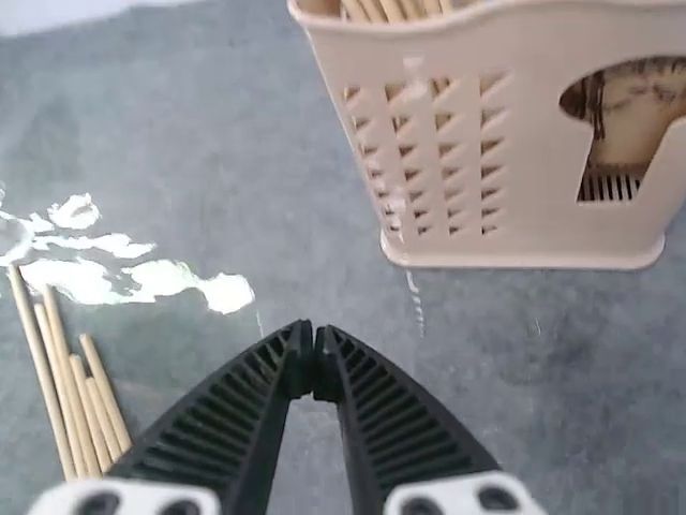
* **proximity winner the spot at (39, 119) vs the spot at (227, 279):** the spot at (227, 279)
* **lens-to-spot at (83, 387) distance:** 0.28m
* **depth of the spot at (119, 263):** 0.33m
